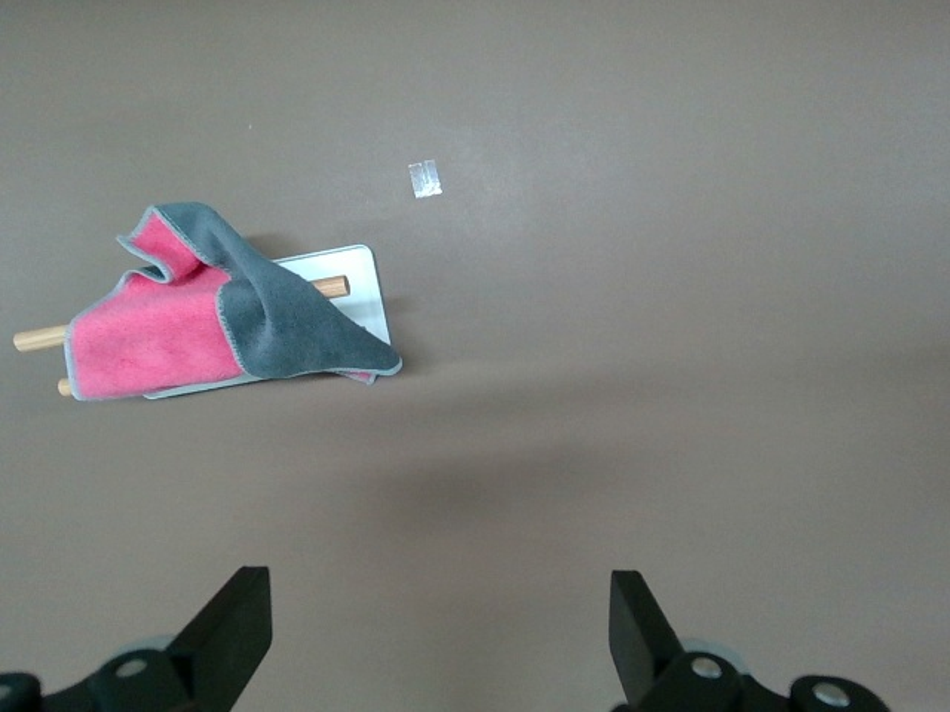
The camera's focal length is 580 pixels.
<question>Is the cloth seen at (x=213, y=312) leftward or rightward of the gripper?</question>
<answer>Left, no doubt.</answer>
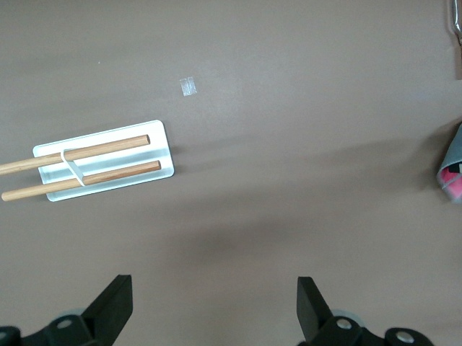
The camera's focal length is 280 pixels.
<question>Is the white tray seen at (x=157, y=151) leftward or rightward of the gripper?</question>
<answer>Left, no doubt.</answer>
